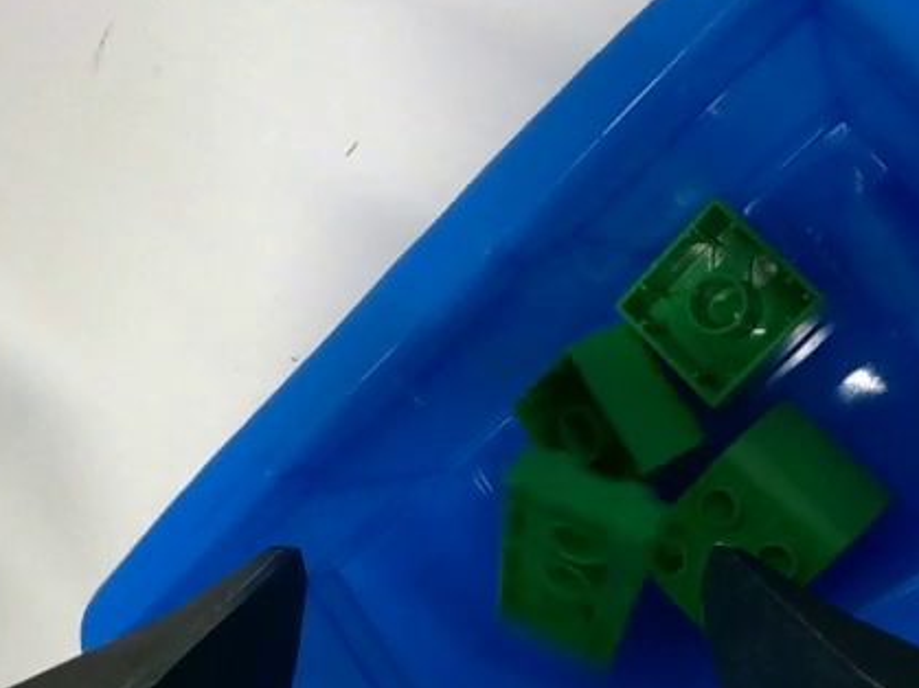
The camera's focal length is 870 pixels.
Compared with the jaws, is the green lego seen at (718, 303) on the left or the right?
Right for the green lego seen at (718, 303).
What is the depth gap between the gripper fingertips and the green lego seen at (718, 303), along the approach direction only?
Close to 60 millimeters.
